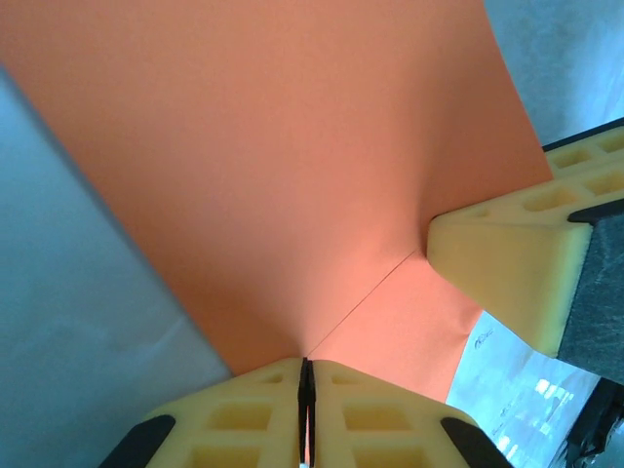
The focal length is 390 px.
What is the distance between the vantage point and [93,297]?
0.201 ft

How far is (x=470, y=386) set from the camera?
16.4 centimetres

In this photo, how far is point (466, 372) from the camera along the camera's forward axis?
15.8 cm

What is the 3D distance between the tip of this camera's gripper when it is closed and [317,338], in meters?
0.009

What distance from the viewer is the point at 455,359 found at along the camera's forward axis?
0.146 meters

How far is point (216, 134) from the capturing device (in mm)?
67

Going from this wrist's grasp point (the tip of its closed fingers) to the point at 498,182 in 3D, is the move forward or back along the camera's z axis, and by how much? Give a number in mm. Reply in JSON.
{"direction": "forward", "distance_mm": 19}

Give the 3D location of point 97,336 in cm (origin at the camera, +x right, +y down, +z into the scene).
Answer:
(-3.4, 1.7, 6.3)

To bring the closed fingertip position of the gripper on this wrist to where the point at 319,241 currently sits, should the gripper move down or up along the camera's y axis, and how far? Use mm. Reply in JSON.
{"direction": "up", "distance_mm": 33}

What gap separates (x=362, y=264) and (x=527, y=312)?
0.130 ft

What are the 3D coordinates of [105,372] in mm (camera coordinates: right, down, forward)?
(-34, 23, 66)

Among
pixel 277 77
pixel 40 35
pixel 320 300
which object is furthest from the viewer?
pixel 320 300

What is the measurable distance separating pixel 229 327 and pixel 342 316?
0.033m

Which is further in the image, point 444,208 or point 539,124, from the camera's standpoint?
point 539,124

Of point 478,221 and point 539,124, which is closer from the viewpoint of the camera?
point 478,221

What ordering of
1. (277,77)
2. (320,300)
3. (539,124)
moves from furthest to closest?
1. (539,124)
2. (320,300)
3. (277,77)

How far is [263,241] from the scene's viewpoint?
7.9 cm

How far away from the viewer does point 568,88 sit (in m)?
0.150

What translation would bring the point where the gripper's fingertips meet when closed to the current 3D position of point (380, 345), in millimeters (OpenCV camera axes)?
(21, -2, 20)

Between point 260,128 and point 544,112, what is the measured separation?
124mm

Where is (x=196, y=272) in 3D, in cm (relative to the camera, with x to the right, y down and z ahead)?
(-2.0, 0.7, 7.1)

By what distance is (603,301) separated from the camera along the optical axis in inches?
3.12

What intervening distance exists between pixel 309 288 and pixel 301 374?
0.019 metres

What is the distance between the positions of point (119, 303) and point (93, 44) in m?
0.040

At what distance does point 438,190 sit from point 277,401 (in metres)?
0.073

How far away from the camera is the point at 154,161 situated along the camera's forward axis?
0.203 ft

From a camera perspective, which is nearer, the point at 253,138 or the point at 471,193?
the point at 253,138
